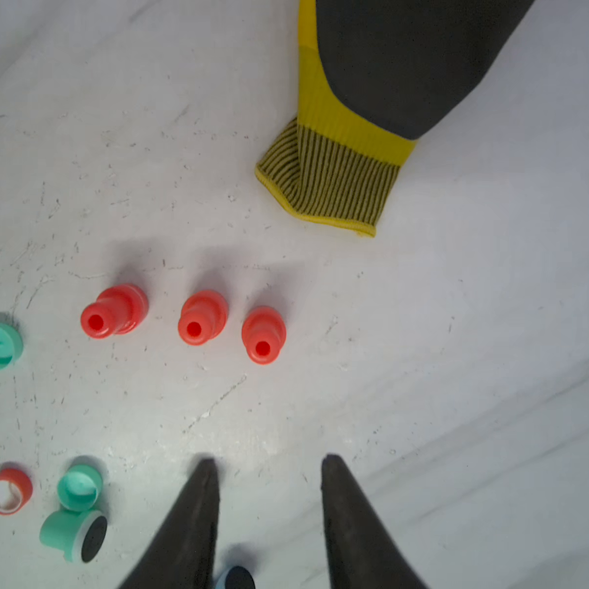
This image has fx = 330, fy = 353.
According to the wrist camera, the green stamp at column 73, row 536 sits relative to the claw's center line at 5 inches down.
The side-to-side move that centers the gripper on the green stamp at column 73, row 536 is 5 inches to the left.
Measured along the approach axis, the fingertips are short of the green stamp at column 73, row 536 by 2 inches.
